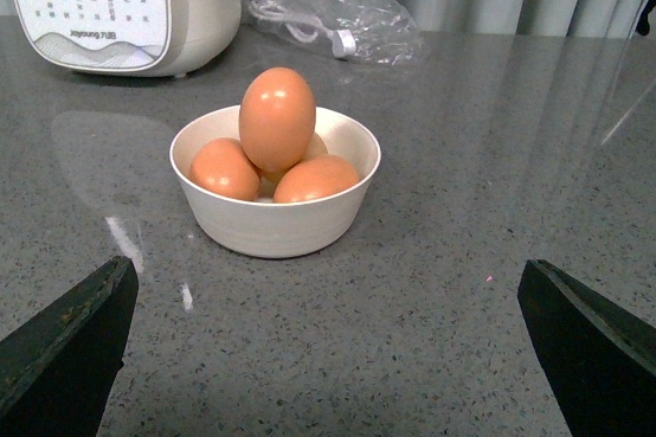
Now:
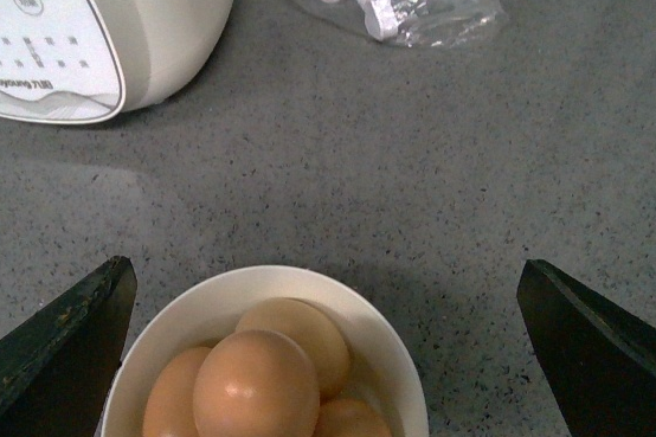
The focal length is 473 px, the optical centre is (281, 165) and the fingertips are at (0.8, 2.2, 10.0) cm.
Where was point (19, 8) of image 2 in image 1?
out of view
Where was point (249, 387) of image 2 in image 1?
[278, 96]
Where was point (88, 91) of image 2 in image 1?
[141, 42]
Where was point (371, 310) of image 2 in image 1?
[344, 118]
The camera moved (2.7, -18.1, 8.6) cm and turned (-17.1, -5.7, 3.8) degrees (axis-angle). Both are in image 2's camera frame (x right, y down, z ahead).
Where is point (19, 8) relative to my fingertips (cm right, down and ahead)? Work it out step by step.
In image 1: out of view, so can't triangulate
Depth ≈ 26.6 cm
Right of the camera ≈ -14.9 cm
Down from the camera ≈ -8.9 cm
Offset = (right, down, depth) - fingertips = (-14.9, -8.9, 26.6) - (0.8, 2.2, 10.0) = (-15.7, -11.1, 16.6) cm
Would closing now pinch that exact spot? no
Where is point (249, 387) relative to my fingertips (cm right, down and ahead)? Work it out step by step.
In image 1: (278, 96)
Lens distortion: small
Corrected for the turn = (278, 96) rotated by (17.1, 5.7, -3.8) degrees = (317, -61)
Shift in y = -61 - 387 = -448 px
Pixels from centre = -61 - 165 = -226 px
Depth = (focal length × move down - pixels from centre × move ahead) / shift = (473 × (-18.1) - (-226) × 8.6) / (-448) = (-8561.3 - (-1943.6)) / (-448) = -6617.7 / (-448) = 14.8 cm
Right of the camera = (x - centre x) × depth / focal length = (249 - 281) × 14.8 / 473 = -1.0 cm
Down from the camera = (y - centre y) × depth / focal length = (387 - 165) × 14.8 / 473 = 6.9 cm
Offset = (right, down, depth) - fingertips = (-1.0, 6.9, 14.8) - (0.8, 2.2, 10.0) = (-1.8, 4.7, 4.8) cm
Would closing now pinch that exact spot? no
